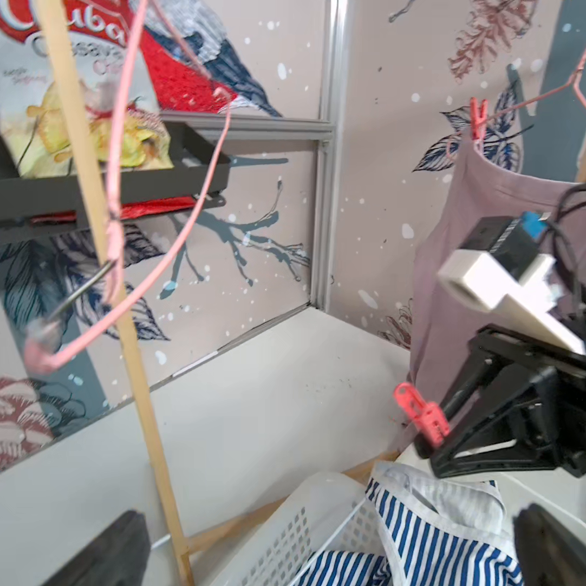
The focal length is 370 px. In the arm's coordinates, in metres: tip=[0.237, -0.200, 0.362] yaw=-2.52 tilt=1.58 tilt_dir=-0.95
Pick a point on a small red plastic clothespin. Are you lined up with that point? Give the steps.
Small red plastic clothespin: pixel (423, 411)
Where the gripper would land if lowered vertically: below the image
Error right in the image ≈ 0.064 m
Error up in the image ≈ 0.115 m
Image right, in the arm's axes = (cos(yaw), sin(yaw)) = (cos(-2.52), sin(-2.52)) = (-0.813, -0.582)
Image up, in the arm's axes = (-sin(yaw), cos(yaw)) = (0.582, -0.813)
Move = error right × image right + error up × image up = 0.064 × (-0.813, -0.582) + 0.115 × (0.582, -0.813) = (0.015, -0.131) m
New position = tip + move = (0.237, -0.200) + (0.015, -0.131) = (0.252, -0.331) m
Length of the move = √(0.015² + (-0.131)²) = 0.132 m
Lined up (within 0.02 m)? 0.132 ≥ 0.02, so no
